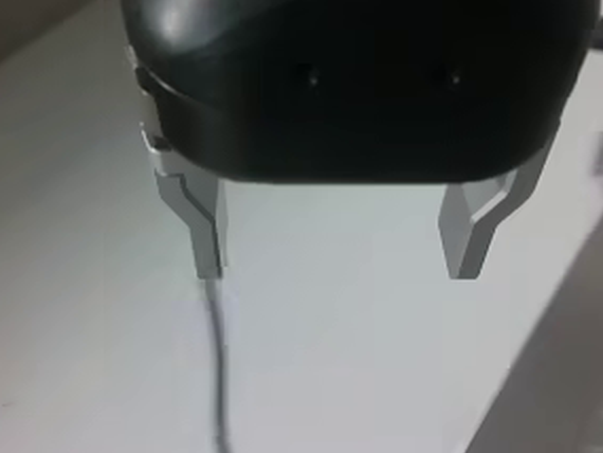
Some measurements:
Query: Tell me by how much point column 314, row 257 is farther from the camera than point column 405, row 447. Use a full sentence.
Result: How much farther point column 314, row 257 is than point column 405, row 447 from the camera: 0.104 m.
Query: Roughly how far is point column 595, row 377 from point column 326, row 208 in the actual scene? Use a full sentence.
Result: The straight-line distance between point column 595, row 377 and point column 326, row 208 is 0.203 m.
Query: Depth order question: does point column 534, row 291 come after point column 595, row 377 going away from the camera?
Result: Yep.
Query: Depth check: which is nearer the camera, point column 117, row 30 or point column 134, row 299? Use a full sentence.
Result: In the comparison between point column 117, row 30 and point column 134, row 299, the closer to the camera is point column 134, row 299.
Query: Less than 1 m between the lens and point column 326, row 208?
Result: Yep.
